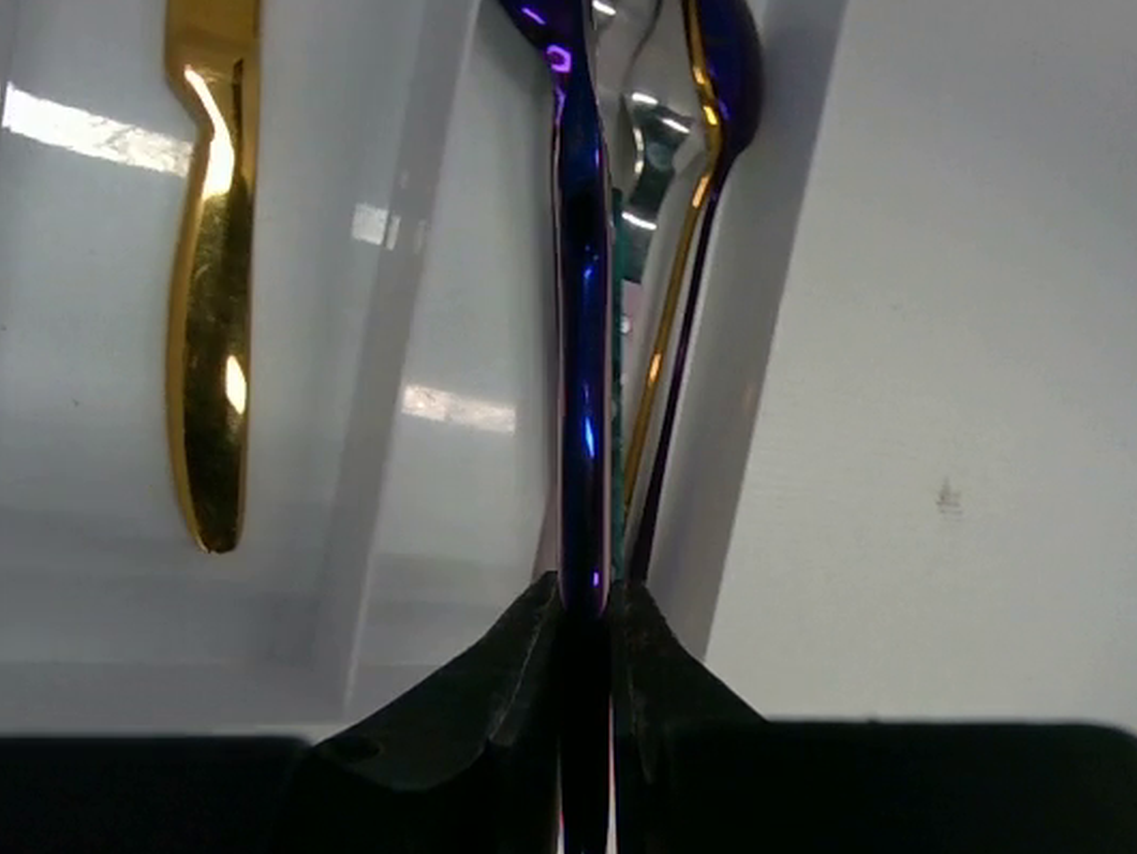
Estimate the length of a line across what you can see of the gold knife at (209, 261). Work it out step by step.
True span: about 1.5 cm
Opposite edges: (174, 261), (249, 261)
Apparent span = 249 - 174 = 75 px
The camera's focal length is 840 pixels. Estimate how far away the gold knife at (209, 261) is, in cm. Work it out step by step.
Depth = focal length * true span / apparent span = 840 * 1.5 / 75 = 16.8 cm
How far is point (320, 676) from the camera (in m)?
0.218
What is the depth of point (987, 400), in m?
0.354
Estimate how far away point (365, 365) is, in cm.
20.8
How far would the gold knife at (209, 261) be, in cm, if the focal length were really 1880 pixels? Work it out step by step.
Depth = focal length * true span / apparent span = 1880 * 1.5 / 75 = 37.6 cm
